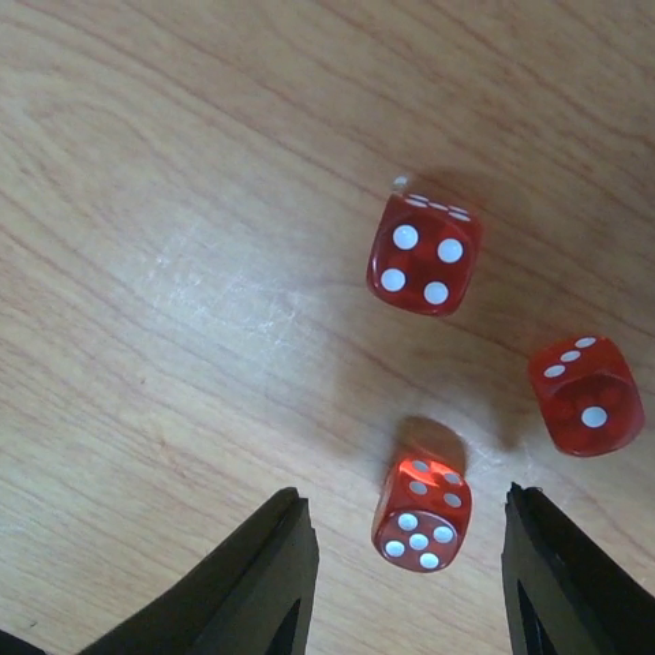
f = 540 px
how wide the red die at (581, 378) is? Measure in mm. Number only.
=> 16
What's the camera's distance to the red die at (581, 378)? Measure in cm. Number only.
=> 9
